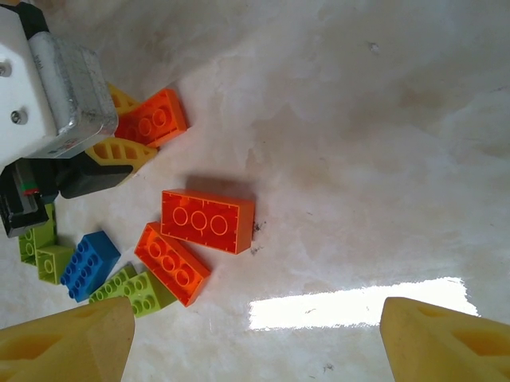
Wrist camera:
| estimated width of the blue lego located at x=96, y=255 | 4cm. |
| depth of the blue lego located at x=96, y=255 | 27cm. |
